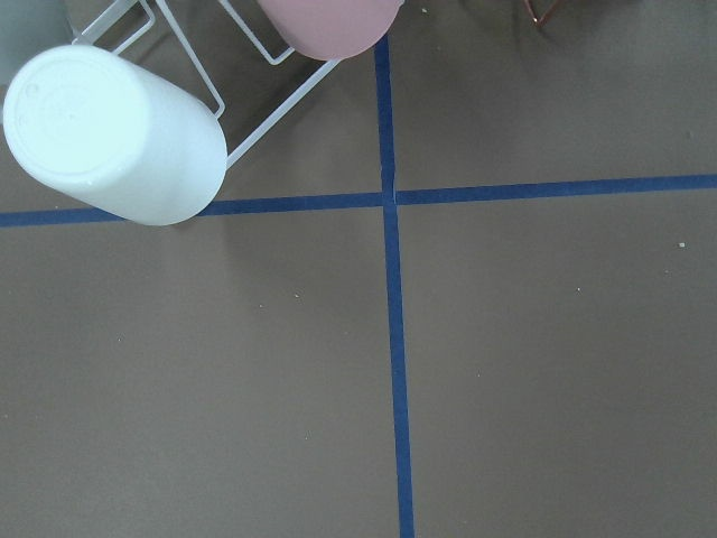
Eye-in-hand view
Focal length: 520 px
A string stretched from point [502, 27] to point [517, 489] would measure 31.5 centimeters.
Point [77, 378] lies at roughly 36.0 centimeters from the camera.
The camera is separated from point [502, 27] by 35.2 centimeters.
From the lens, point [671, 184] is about 35.3 centimeters away.
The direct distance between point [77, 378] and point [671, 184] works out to 42.8 centimeters.
